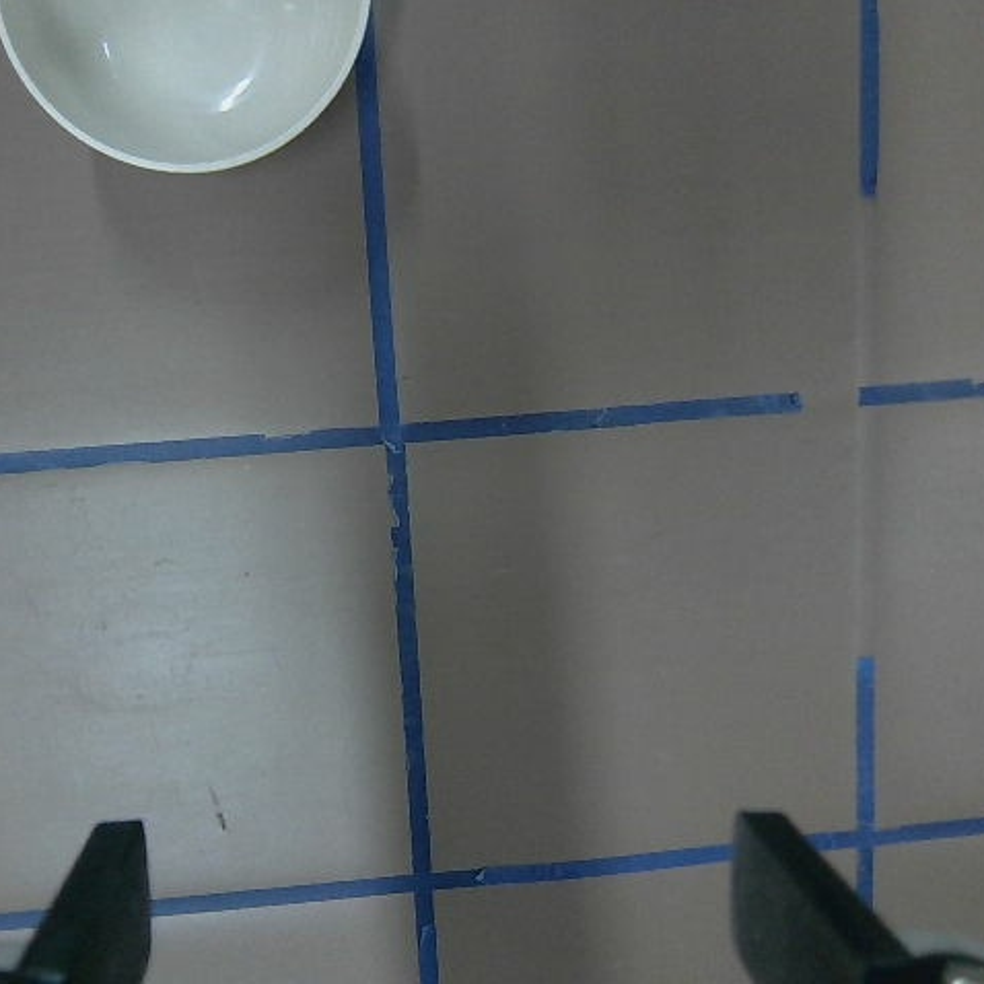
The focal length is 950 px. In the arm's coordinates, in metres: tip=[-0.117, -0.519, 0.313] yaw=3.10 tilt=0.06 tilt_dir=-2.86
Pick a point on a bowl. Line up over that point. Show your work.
Bowl: at (173, 83)
Spot straight below the gripper: (352, 548)
Gap right in the picture ≈ -0.079 m
Gap up in the picture ≈ 0.223 m
Picture right, in the arm's axes = (cos(yaw), sin(yaw)) = (cos(3.10), sin(3.10)) = (-0.999, 0.042)
Picture up, in the arm's axes = (-sin(yaw), cos(yaw)) = (-0.042, -0.999)
Move = gap right × picture right + gap up × picture up = -0.079 × (-0.999, 0.042) + 0.223 × (-0.042, -0.999) = (0.070, -0.226) m
New position = tip + move = (-0.117, -0.519) + (0.070, -0.226) = (-0.047, -0.745) m
Length of the move = √(0.070² + (-0.226)²) = 0.237 m
Lined up already (within 0.02 m)? 0.237 ≥ 0.02, so no
